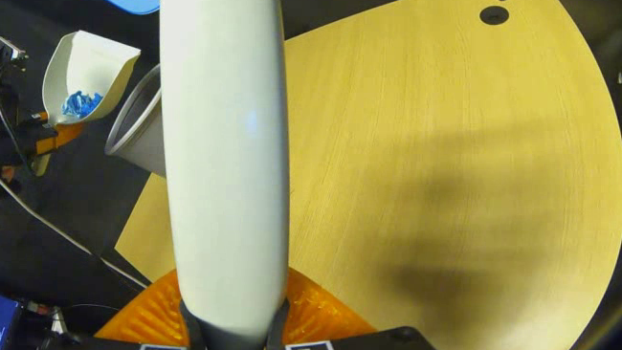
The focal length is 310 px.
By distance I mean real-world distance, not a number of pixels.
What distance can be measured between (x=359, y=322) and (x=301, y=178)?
0.415 metres

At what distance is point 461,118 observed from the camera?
370mm

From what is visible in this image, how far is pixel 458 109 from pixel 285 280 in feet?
1.234

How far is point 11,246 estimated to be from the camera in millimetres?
696

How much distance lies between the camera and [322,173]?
0.479m

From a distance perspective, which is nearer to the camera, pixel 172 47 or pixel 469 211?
pixel 172 47

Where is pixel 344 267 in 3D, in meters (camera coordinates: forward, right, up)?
(0.380, 0.048, -0.134)

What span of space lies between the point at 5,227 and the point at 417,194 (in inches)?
49.01

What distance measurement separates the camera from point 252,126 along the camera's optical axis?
77mm

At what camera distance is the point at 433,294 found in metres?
0.296

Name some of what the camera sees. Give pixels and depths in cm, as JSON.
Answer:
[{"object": "desk", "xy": [455, 169], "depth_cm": 34.9}]

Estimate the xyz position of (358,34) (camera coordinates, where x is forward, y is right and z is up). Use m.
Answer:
(0.587, 0.118, 0.327)

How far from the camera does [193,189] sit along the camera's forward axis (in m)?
0.078

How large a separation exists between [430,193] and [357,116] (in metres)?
0.201

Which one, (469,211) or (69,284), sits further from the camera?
(69,284)

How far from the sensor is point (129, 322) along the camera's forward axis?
75mm

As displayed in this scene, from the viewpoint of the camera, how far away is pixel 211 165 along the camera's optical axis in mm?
76

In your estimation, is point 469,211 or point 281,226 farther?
point 469,211
